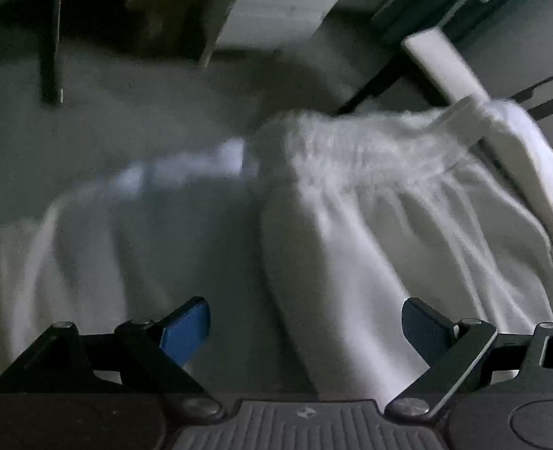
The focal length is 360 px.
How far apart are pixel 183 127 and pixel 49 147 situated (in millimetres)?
392

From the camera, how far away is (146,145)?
0.91 m

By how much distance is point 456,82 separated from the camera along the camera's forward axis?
1031 mm

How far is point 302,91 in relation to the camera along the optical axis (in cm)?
127.8

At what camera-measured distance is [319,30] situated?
1.50 meters

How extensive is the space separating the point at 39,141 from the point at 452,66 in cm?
131.8

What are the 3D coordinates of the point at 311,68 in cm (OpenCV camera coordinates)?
(13.3, -63.1, 135.5)

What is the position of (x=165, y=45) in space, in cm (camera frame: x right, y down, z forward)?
(-37.5, -57.5, 102.9)

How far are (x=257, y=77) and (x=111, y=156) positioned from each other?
603mm

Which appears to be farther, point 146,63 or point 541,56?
point 541,56

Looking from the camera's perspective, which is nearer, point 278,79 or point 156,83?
point 156,83

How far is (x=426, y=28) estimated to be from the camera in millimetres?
1547

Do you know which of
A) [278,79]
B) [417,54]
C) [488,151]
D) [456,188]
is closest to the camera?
[456,188]

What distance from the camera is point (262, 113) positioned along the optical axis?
1.15 metres

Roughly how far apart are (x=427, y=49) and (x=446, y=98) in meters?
0.20

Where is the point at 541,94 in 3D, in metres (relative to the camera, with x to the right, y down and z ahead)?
(0.960, -0.475, 0.986)

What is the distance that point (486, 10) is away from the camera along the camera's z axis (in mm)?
1296

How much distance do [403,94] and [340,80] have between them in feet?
1.12

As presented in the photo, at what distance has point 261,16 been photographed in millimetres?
949

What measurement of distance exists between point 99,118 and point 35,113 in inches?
7.67

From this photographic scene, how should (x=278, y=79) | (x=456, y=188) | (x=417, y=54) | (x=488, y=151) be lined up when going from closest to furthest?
(x=456, y=188) → (x=488, y=151) → (x=417, y=54) → (x=278, y=79)

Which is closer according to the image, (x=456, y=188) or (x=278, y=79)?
(x=456, y=188)

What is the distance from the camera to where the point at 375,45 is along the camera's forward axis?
5.535ft
